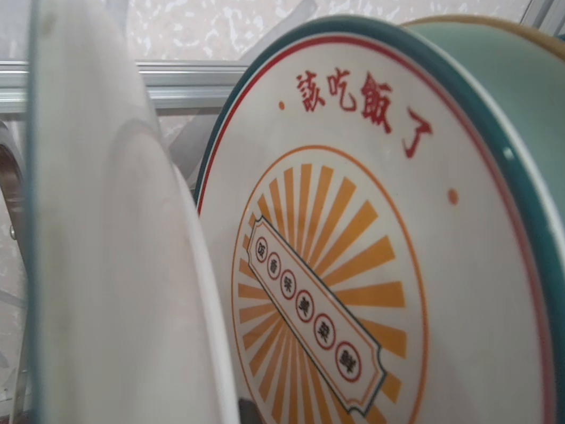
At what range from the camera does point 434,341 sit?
0.10 m

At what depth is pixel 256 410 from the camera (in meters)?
0.09

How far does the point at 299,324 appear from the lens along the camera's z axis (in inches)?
6.24

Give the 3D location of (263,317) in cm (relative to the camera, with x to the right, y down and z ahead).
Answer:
(-1.1, 4.9, 18.1)

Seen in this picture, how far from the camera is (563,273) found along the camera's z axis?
70 mm

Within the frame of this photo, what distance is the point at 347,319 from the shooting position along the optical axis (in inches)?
5.31

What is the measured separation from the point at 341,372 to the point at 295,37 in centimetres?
11.7

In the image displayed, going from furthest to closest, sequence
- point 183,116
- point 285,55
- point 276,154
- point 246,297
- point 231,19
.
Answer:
point 183,116 > point 231,19 > point 246,297 > point 276,154 > point 285,55

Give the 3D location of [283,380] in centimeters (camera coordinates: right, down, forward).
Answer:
(-0.1, 7.1, 16.6)

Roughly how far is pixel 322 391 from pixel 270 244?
6.3 cm

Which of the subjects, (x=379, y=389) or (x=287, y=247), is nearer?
(x=379, y=389)

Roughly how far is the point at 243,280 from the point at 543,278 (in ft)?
0.47

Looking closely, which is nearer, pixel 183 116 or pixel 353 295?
pixel 353 295

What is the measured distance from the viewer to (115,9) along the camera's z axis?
0.26 meters

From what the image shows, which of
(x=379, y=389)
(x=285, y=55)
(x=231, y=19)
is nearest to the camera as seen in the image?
(x=379, y=389)

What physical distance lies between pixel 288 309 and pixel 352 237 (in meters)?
0.05

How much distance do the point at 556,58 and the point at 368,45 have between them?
0.166ft

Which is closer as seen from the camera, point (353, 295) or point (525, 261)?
point (525, 261)

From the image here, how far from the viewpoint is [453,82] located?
0.09 meters

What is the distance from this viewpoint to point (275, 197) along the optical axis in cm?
17.3

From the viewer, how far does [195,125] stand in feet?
1.14

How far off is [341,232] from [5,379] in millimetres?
500

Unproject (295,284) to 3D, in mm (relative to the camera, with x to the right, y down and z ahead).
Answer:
(4, 29, 160)
